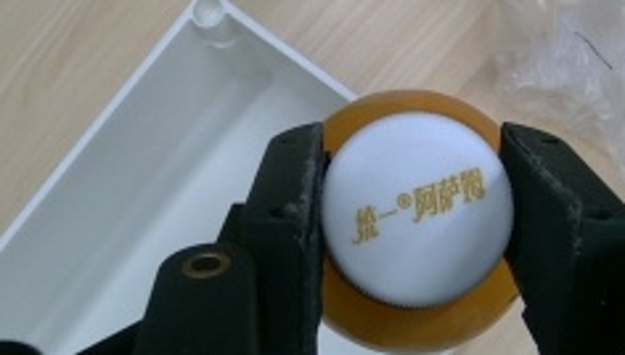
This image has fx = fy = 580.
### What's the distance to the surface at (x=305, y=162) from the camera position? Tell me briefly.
9cm from the camera.

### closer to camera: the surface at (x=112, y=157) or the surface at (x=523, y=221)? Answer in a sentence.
The surface at (x=523, y=221) is the nearer one.

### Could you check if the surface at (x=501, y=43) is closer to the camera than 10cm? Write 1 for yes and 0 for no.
0

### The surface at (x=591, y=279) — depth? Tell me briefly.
Somewhere near 7cm.

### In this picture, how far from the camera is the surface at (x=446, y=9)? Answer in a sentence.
Its depth is about 35cm.

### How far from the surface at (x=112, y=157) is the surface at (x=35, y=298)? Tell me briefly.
Just about 10cm.

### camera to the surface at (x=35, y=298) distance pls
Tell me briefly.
Estimated at 35cm.

